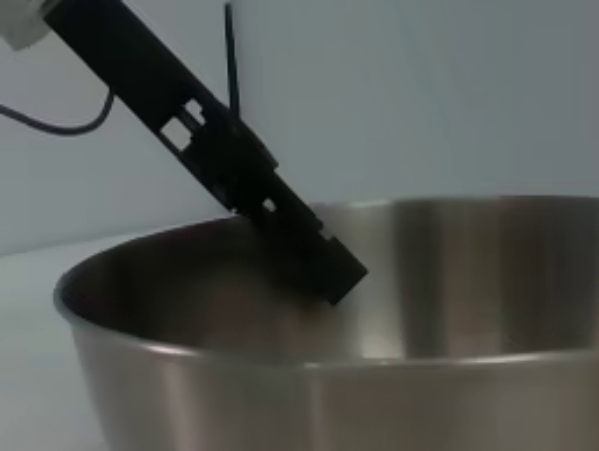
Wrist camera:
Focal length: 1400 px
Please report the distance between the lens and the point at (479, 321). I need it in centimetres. 49.6 centimetres.
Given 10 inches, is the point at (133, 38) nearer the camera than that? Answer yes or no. No.
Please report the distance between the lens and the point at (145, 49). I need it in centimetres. 46.8 centimetres.
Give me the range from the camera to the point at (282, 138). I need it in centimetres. 101.9 centimetres.
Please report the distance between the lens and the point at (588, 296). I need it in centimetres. 47.8 centimetres.
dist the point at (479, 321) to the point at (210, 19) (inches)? 22.4 inches.
